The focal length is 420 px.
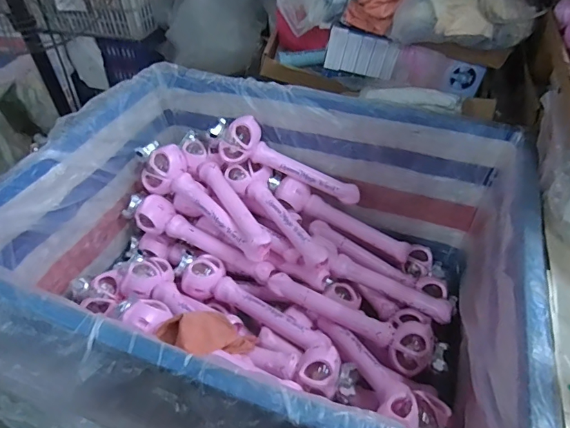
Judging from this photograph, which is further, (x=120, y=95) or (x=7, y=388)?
(x=120, y=95)

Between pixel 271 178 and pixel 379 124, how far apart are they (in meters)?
0.276

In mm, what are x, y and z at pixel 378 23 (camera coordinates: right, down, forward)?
(185, -376, 821)

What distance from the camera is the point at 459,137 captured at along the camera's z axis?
0.786 metres

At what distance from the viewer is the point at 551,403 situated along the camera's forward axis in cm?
41.3

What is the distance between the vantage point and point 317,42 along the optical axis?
110.4 centimetres

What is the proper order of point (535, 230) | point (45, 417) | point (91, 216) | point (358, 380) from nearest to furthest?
point (535, 230) < point (45, 417) < point (358, 380) < point (91, 216)

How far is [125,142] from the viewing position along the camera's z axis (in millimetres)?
901

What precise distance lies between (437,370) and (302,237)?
346mm

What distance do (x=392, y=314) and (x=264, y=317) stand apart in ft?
0.893

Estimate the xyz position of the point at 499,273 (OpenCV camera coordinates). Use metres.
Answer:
(0.317, 0.087, 0.612)

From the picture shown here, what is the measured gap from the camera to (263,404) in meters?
0.418

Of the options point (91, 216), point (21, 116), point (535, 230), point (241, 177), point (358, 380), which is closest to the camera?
point (535, 230)

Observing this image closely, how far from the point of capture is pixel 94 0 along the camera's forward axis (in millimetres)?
1789

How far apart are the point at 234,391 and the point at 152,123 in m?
0.711

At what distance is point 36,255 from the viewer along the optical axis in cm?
75.3

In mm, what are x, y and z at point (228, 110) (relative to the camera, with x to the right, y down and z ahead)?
(-131, -239, 956)

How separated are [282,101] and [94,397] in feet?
2.122

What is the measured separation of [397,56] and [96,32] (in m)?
1.596

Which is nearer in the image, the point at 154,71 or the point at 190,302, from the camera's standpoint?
the point at 190,302

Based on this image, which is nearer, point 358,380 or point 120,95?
point 358,380

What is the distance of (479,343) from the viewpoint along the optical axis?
57.9cm

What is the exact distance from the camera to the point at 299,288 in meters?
0.851
